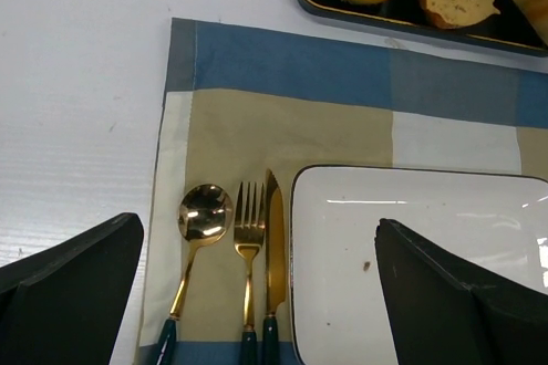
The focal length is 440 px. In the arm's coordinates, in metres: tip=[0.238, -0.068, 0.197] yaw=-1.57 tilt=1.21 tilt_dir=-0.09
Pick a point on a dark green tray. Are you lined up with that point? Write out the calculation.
Dark green tray: at (506, 30)
Where the gripper would land, going straight down: (206, 274)
Offset right in the picture ≈ 0.287 m
Offset up in the picture ≈ 0.252 m
Picture right, in the arm's axes = (cos(yaw), sin(yaw)) = (cos(-1.57), sin(-1.57)) = (0.001, -1.000)
Picture up, in the arm's axes = (-sin(yaw), cos(yaw)) = (1.000, 0.001)
Move = offset right * picture right + offset up * picture up = 0.287 * (0.001, -1.000) + 0.252 * (1.000, 0.001) = (0.252, -0.287) m
Target = tip + move = (0.238, -0.068) + (0.252, -0.287) = (0.490, -0.355) m
Length of the move = sqrt(0.252^2 + (-0.287)^2) = 0.382 m
Lined up (within 0.02 m)? 0.382 >= 0.02, so no
